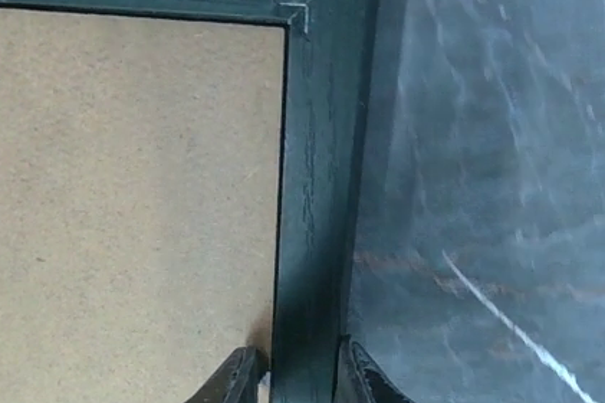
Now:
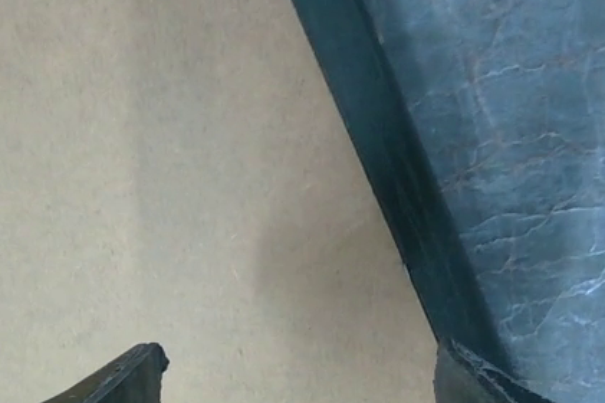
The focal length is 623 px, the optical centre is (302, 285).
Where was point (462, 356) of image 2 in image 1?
on the gripper
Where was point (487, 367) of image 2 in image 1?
on the gripper
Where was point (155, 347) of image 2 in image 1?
on the gripper
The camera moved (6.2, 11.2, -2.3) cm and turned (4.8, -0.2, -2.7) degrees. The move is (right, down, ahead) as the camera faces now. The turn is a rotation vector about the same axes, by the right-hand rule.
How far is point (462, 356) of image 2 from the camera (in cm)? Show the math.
Same point in image 1: it moves with the camera, so can't triangulate
Depth by eye ≈ 13.1 cm
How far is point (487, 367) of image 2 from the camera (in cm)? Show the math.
Same point in image 1: it moves with the camera, so can't triangulate
Depth by eye ≈ 12.2 cm
